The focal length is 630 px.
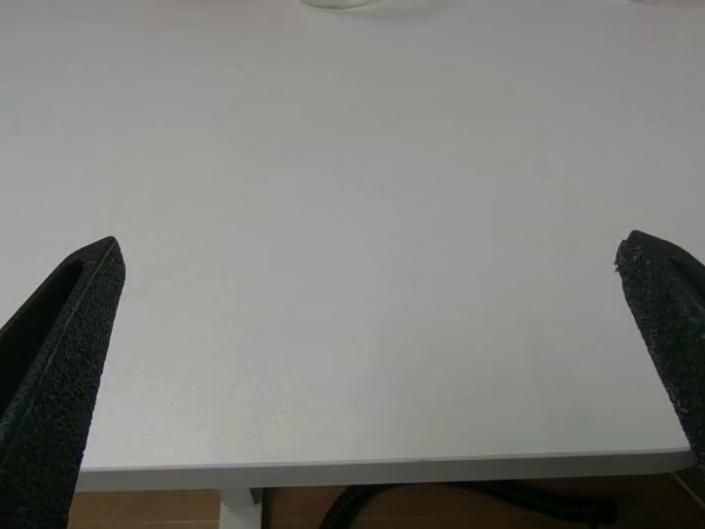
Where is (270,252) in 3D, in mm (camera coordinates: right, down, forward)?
(-38, -6, 291)

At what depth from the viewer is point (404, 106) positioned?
0.367 metres

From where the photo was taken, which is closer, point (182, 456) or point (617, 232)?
point (182, 456)

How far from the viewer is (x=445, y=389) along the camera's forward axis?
9.47 inches

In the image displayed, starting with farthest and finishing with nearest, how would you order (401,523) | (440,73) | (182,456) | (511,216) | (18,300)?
(401,523) → (440,73) → (511,216) → (18,300) → (182,456)

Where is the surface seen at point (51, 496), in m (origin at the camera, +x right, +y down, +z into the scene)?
(-0.041, 0.032, 0.083)

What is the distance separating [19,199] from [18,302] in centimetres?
7.4

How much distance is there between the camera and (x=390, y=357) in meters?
0.251

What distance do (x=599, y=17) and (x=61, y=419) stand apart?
1.461 feet

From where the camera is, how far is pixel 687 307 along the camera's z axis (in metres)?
0.098

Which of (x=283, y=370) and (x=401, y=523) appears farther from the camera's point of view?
(x=401, y=523)

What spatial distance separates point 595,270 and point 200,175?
0.656 feet

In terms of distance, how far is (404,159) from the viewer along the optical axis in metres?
0.334

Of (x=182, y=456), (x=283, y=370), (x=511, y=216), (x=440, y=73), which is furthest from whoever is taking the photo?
(x=440, y=73)

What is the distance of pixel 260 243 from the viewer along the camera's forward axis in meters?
0.295

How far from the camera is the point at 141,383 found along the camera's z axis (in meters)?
0.244

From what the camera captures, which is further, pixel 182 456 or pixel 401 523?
pixel 401 523

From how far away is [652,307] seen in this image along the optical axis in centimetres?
10.9

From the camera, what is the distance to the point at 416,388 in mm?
241

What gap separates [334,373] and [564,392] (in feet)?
0.288

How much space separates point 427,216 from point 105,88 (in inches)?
8.93

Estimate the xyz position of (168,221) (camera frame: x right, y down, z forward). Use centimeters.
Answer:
(-9.1, -2.1, 30.6)

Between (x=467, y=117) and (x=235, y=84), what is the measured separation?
0.469ft
